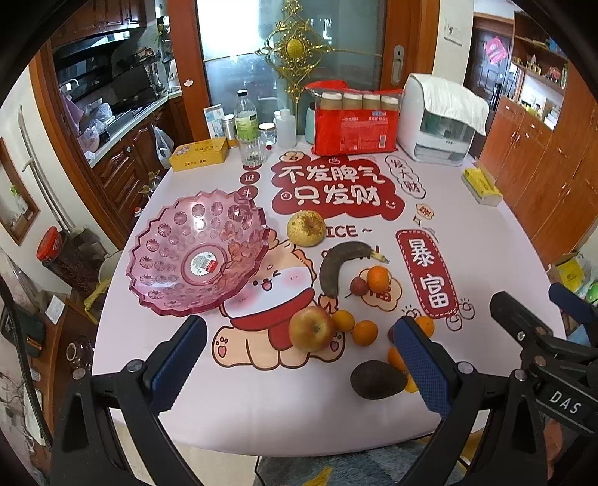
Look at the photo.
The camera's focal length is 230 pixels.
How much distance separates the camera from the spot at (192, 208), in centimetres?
~45.1 cm
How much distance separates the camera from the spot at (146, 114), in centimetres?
~129.5 cm
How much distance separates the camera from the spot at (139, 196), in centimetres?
~136.8 cm
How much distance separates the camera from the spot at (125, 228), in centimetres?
~114.6 cm
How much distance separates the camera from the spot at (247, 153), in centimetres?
~60.4 cm
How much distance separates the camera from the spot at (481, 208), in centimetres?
~52.5 cm
